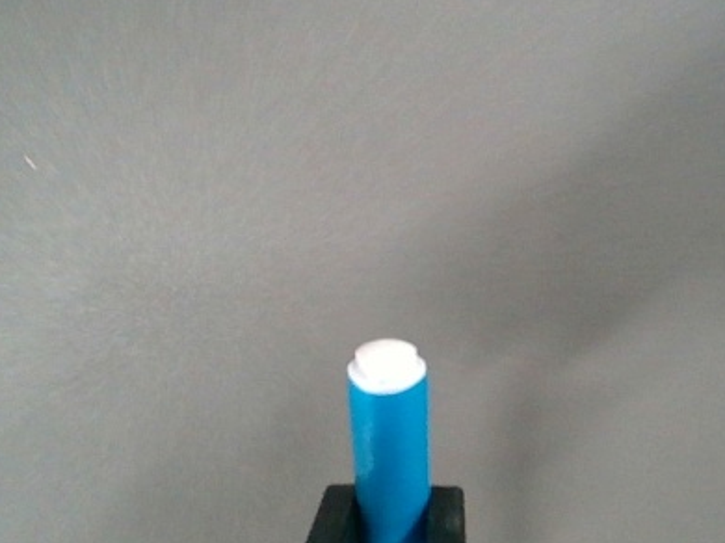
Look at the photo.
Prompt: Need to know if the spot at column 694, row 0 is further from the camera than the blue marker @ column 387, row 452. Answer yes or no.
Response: yes

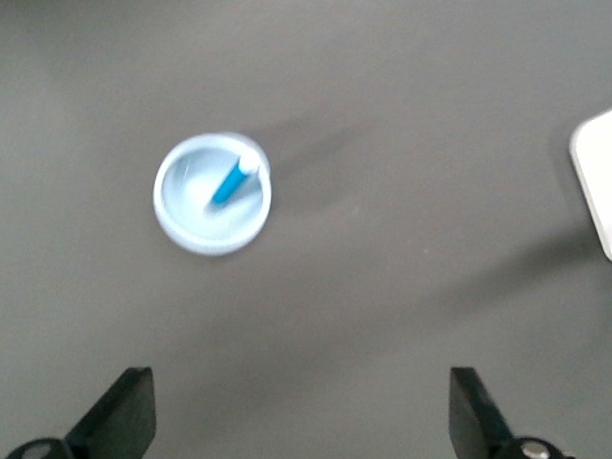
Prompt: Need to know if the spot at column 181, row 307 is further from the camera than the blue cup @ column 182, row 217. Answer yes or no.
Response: yes

